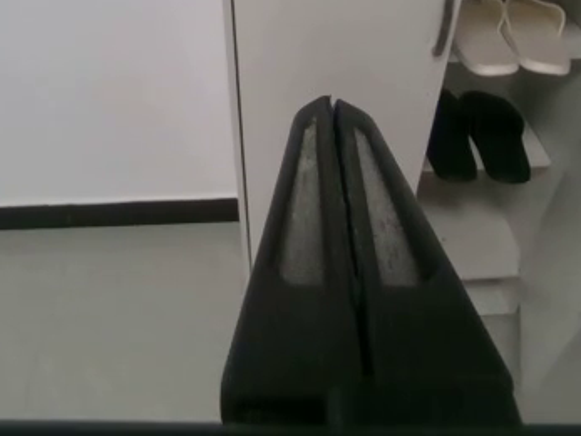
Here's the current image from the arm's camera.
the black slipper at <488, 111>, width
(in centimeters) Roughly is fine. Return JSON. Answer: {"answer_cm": 8}
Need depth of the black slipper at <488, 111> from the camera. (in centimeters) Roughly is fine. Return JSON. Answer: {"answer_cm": 85}
